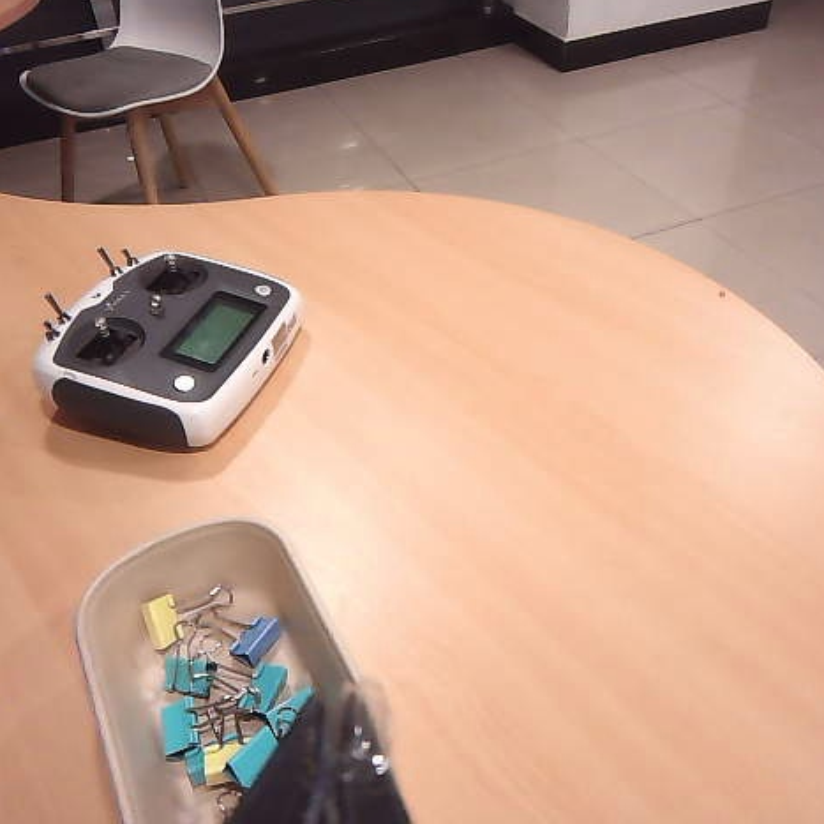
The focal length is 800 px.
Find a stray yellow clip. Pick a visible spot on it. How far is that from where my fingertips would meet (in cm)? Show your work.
Where the fingertips would meet: pixel (327, 710), depth ≈ 9.6 cm
Stray yellow clip: pixel (157, 613), depth ≈ 44.1 cm
Forward = object depth − fingertip depth = 44.1 − 9.6 = 34.5 cm
Right of the fingertips ≈ -12.5 cm
Down from the fingertips ≈ 8.1 cm
Total distance = √(forward² + right² + down²) = √(34.5² + (-12.5)² + 8.1²) = 37.6 cm
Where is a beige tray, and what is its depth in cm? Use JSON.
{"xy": [240, 554], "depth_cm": 45.4}
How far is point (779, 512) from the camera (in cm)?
49.1
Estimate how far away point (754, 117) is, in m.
2.755
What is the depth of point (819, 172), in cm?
244.2
